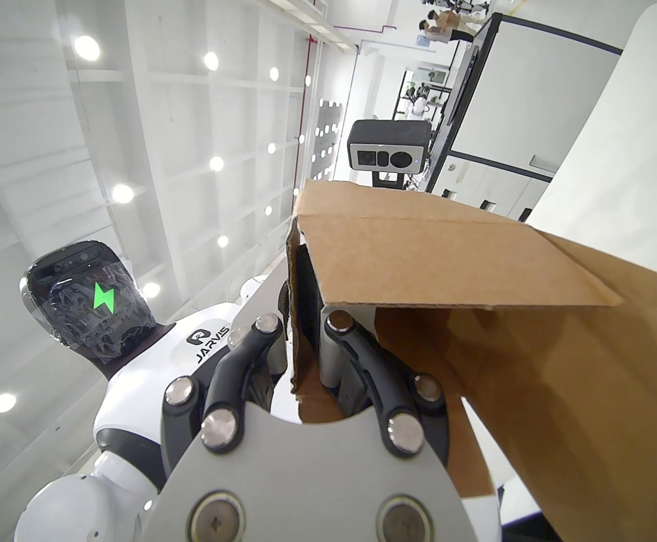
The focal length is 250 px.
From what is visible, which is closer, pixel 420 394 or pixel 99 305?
pixel 420 394

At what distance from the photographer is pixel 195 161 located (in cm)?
401.4

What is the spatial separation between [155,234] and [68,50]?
2.548 meters

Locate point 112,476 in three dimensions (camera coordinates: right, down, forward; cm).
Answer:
(-26.7, 27.6, 28.4)

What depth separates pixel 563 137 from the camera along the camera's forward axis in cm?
62.4

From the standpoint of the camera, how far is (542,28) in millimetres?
520

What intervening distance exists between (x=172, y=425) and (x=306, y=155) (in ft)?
23.265

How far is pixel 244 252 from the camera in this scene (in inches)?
218.91

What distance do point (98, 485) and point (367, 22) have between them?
26.373 feet

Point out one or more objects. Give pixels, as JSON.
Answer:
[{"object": "carton", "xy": [436, 245]}]

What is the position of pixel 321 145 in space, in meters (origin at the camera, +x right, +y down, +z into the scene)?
(0.012, -3.144, 6.652)

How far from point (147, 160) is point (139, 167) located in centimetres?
19.2

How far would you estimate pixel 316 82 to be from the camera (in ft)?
19.712

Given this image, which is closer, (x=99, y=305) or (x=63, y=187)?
(x=99, y=305)

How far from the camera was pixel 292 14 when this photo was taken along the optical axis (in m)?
4.823

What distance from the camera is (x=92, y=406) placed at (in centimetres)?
328.9

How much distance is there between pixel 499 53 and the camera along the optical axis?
58.7 centimetres

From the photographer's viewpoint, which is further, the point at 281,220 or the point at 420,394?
the point at 281,220
